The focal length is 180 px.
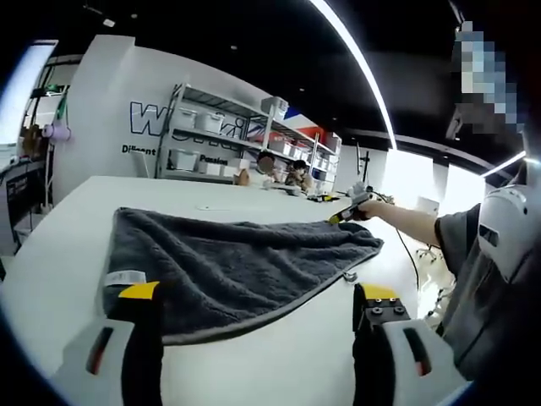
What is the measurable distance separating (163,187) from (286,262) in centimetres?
70.1

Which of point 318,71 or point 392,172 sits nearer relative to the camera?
point 318,71

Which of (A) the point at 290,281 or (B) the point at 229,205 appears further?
(B) the point at 229,205

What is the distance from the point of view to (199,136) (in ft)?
8.439

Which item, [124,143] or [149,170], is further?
[149,170]

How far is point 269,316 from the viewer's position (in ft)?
0.517

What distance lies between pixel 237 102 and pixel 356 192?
7.655 ft

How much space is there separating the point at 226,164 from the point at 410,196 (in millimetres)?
5546

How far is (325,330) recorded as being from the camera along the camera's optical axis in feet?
0.496

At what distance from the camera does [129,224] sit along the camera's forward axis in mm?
258

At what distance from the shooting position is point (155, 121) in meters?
2.008

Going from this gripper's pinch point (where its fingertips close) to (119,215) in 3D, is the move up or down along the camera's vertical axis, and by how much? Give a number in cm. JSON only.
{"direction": "up", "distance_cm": 2.8}

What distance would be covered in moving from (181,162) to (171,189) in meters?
1.602

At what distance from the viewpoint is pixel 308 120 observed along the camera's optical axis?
4.442 m

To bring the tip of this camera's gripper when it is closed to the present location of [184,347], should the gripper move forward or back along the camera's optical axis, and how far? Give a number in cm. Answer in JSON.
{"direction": "back", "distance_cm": 2.2}

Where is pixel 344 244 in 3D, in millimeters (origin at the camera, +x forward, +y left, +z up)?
(422, -204, -103)

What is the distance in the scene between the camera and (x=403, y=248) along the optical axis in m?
0.488

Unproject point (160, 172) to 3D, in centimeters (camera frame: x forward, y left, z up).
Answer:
(216.8, 147.7, 45.1)

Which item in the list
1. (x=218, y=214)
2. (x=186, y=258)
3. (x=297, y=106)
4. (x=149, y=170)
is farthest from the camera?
(x=297, y=106)

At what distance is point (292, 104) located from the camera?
373.2 cm

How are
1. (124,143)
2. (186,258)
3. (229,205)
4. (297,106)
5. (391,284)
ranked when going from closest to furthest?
1. (186,258)
2. (391,284)
3. (229,205)
4. (124,143)
5. (297,106)

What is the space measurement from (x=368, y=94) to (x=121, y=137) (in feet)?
14.093

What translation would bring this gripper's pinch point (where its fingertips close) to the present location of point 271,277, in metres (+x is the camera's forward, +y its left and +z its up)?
(0.106, -0.011, -0.049)

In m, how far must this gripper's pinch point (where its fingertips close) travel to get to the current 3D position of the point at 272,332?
0.080

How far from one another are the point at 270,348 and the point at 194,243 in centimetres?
20.4

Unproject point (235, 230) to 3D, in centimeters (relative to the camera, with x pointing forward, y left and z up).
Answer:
(31.8, 5.4, -4.7)

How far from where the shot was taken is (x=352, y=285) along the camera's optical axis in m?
0.249
